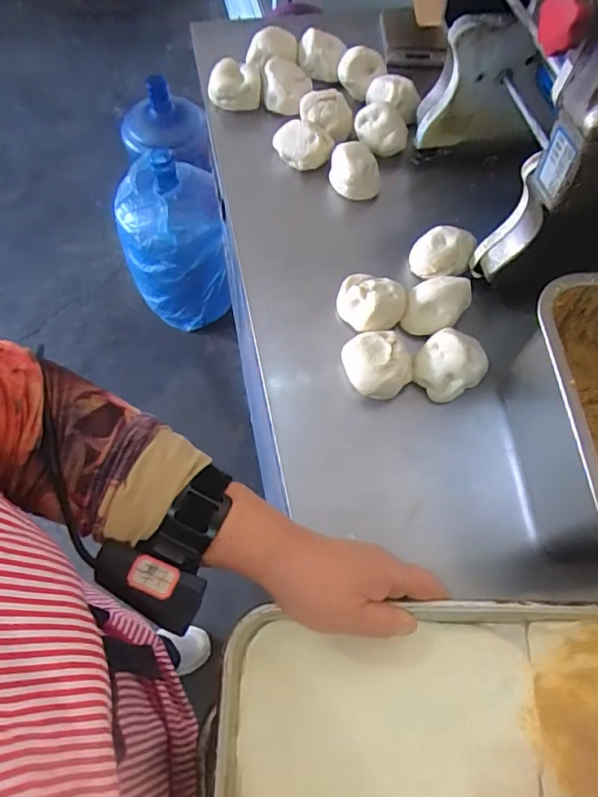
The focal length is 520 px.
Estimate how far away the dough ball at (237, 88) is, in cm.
75.4
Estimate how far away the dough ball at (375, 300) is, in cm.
61.1
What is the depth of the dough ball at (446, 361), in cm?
58.2
